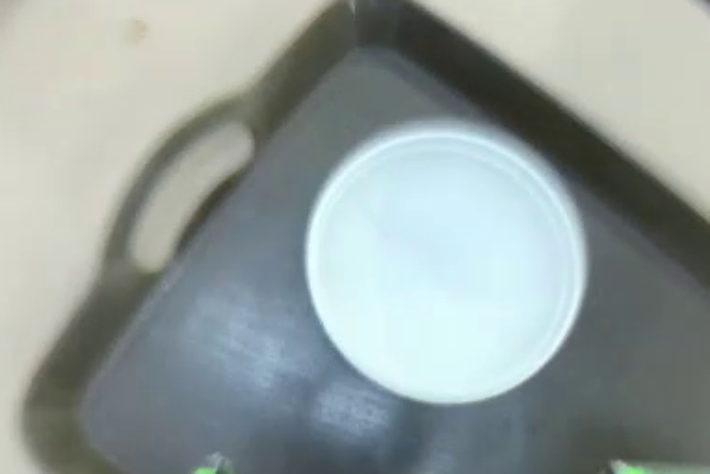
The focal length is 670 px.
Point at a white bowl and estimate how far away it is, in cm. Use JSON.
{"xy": [447, 261], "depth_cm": 31.1}
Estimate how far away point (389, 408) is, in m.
0.311
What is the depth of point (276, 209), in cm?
31.4
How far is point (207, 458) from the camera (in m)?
0.295
